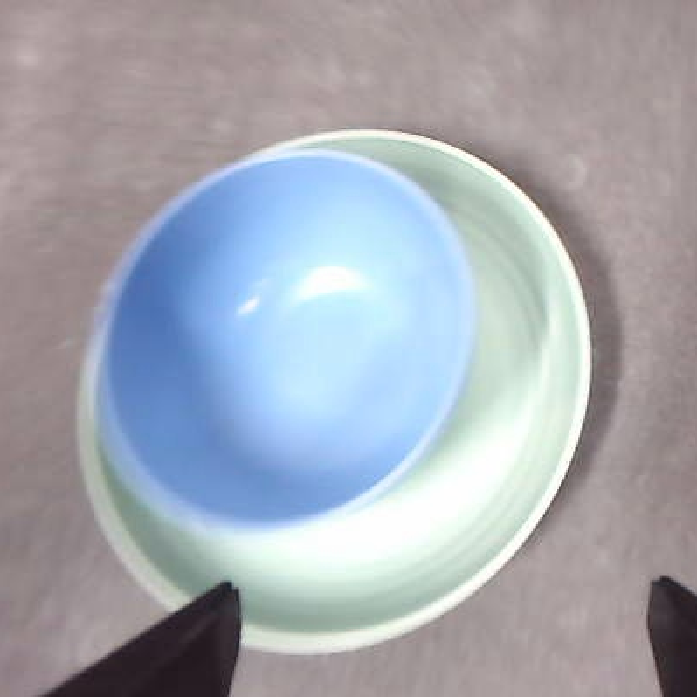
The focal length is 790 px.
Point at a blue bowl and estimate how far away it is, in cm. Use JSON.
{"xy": [292, 310], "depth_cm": 33.7}
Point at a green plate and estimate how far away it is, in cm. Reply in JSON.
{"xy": [350, 580], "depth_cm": 30.0}
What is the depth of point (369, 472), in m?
0.29
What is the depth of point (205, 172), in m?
0.36
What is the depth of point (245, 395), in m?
0.33
